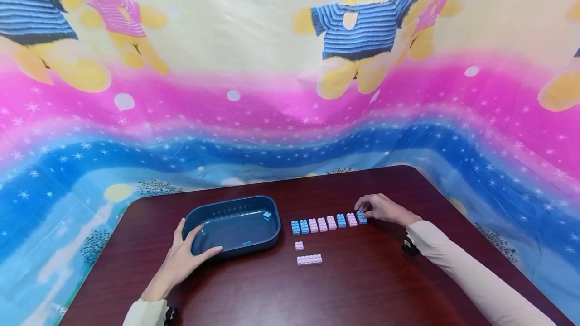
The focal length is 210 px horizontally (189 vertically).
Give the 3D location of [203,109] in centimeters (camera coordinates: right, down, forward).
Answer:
(-19.2, -14.0, 49.5)

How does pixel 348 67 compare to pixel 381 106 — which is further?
pixel 381 106

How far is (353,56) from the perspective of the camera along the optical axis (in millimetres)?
428

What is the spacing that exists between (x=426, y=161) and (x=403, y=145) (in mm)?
115

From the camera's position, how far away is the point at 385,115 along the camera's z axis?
2.093 ft

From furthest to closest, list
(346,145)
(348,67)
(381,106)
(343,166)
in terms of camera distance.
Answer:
(343,166) → (346,145) → (381,106) → (348,67)

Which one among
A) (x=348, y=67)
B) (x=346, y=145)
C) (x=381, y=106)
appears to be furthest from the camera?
(x=346, y=145)

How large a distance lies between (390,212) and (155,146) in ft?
2.019

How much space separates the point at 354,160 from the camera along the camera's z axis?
75.5cm

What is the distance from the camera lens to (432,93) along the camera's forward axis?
592 mm

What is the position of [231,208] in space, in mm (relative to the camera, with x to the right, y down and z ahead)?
(-169, 154, 648)

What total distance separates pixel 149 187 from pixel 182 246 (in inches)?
12.79

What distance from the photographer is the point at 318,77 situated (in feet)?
1.517

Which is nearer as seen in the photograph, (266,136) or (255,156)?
(266,136)

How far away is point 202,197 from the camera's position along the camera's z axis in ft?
2.366

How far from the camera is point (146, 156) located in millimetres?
576

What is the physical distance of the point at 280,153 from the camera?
0.614 meters

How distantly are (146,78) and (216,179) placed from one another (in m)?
0.363

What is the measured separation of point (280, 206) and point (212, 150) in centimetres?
28.0

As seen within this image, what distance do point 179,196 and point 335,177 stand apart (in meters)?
0.564

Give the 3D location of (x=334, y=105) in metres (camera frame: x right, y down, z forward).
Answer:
(0.113, -0.149, 0.497)

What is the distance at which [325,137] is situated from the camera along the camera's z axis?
23.14 inches

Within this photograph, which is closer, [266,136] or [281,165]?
[266,136]
